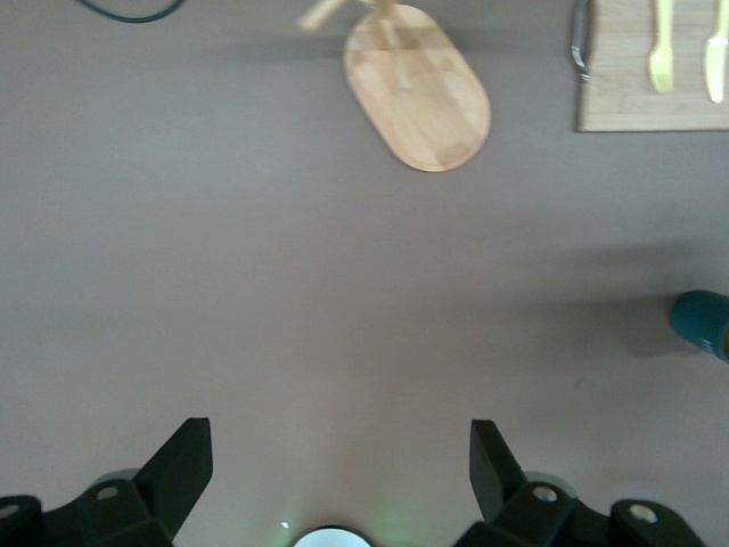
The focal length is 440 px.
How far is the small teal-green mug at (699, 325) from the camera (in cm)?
62.5
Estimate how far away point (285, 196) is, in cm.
60.6
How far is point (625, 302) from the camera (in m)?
0.631
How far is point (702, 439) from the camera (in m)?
0.676
